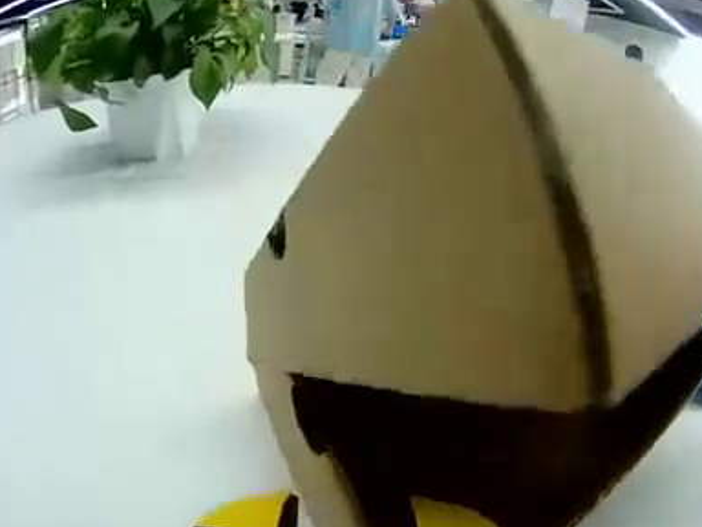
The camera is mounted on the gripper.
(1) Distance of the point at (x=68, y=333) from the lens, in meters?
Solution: 0.234 meters
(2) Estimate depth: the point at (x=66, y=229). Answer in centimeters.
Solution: 34.3 centimeters
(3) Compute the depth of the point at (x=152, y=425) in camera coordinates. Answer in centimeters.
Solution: 19.2 centimeters
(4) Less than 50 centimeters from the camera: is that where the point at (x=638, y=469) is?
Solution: yes
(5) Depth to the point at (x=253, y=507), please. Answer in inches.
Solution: 3.4 inches
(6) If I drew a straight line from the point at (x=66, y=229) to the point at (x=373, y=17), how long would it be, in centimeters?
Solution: 259.0 centimeters
